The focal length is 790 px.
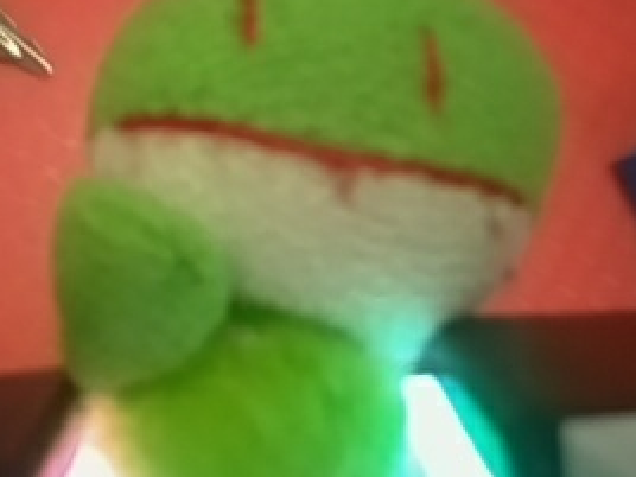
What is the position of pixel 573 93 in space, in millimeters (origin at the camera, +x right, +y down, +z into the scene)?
(66, -37, 204)

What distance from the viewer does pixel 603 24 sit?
0.679ft

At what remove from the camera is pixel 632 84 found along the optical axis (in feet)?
0.68

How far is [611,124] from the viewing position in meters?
0.20

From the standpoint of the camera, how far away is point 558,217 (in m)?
0.20

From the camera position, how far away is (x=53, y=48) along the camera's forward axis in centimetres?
18.3

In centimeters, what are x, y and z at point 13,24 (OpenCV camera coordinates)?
(-7.4, -5.1, 18.1)

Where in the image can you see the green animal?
(314, 129)

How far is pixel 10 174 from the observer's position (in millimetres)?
179

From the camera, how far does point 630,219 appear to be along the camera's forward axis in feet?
0.67

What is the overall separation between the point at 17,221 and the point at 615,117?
0.499 feet

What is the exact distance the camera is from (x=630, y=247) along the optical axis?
202 millimetres
